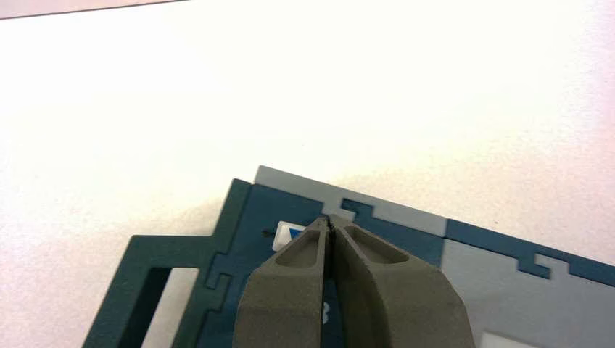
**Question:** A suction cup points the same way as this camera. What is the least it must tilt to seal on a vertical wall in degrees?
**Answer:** 72

